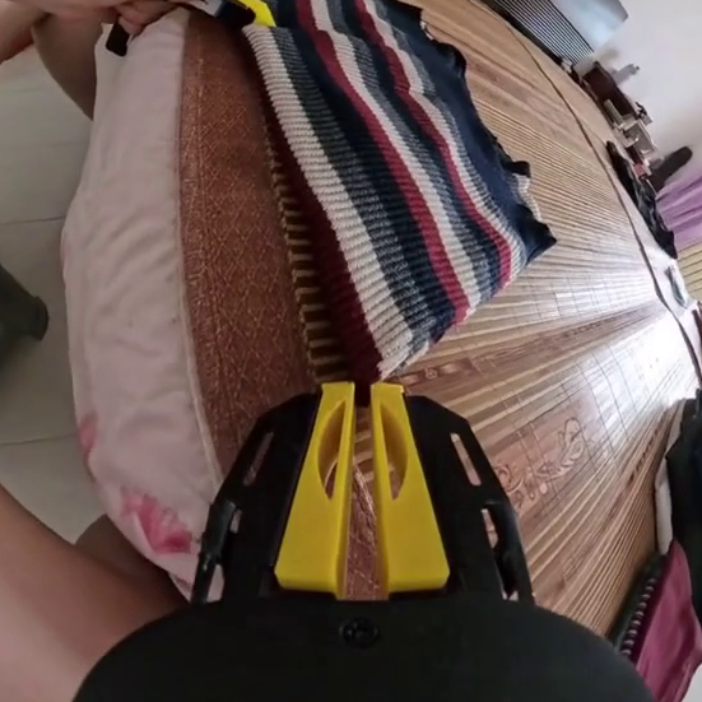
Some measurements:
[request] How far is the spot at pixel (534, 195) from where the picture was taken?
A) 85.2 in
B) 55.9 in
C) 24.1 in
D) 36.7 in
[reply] C)
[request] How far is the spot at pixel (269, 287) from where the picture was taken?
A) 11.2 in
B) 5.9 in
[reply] A)
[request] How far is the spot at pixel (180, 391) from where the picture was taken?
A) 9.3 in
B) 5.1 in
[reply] A)
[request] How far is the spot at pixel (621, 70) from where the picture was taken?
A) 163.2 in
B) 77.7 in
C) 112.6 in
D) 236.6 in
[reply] B)
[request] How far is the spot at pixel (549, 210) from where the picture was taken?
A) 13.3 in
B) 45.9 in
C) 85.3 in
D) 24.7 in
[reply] D)
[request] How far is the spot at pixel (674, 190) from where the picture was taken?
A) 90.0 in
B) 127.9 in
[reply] B)
